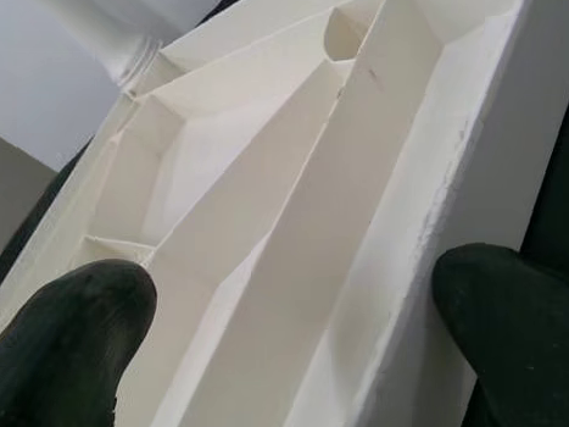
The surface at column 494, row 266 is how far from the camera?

It's about 3.4 in away.

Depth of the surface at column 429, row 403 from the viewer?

3.7 in from the camera.

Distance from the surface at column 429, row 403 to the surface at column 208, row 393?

I get 2.0 in.

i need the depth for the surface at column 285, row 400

4.9 in.

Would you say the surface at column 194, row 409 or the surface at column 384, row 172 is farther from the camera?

The surface at column 384, row 172, I'd say.

